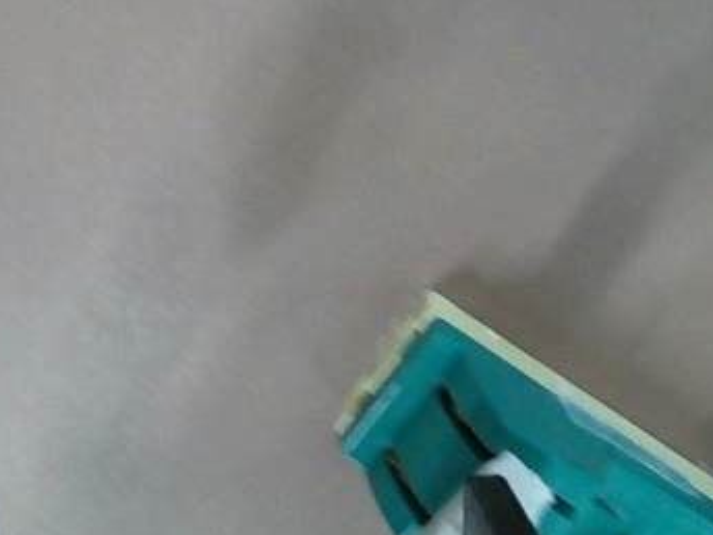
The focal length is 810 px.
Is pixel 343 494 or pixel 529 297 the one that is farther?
pixel 343 494

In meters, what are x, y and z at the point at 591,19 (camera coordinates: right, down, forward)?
(0.057, -0.061, 0.197)

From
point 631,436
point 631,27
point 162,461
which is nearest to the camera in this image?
point 631,27

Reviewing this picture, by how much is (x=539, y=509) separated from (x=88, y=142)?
0.146 m

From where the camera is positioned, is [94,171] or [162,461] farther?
[162,461]

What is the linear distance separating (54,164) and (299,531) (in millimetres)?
132

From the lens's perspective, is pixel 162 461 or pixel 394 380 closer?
pixel 394 380

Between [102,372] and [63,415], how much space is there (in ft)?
0.068

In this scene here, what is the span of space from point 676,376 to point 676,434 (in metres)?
0.018

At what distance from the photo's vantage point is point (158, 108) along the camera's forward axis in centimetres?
20.9

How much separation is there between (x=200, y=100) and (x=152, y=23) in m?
0.023

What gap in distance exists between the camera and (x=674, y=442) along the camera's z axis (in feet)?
0.770

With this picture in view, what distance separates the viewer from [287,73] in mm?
205

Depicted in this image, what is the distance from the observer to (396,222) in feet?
0.711

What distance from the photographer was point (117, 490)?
249 millimetres

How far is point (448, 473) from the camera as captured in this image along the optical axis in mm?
190

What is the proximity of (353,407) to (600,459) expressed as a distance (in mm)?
67

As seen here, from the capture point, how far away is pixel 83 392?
23.8cm

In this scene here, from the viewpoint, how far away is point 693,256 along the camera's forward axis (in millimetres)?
216

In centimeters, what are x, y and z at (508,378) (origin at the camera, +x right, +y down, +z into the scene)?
(3.7, 2.7, 20.4)

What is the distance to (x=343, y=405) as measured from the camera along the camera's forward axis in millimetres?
235

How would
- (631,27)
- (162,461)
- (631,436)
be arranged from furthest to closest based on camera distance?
(162,461) → (631,436) → (631,27)

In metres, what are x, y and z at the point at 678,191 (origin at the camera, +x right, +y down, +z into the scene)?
(0.081, -0.020, 0.211)
